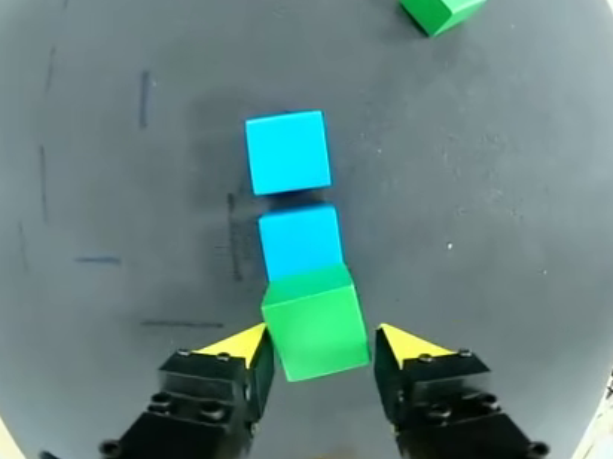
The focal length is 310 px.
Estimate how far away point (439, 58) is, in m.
0.149
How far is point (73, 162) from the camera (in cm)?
13.9
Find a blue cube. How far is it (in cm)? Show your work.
Position in the image: (287, 152)
Edges: (248, 157), (326, 147)
Apparent span = √((326 − 248)² + (157 − 147)²) = 79 px
Physical span ≈ 3.0 cm
Distance = focal length × physical span ÷ apparent span = 310 × 3.0 ÷ 79 = 11.8 cm
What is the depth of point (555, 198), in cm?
15.9
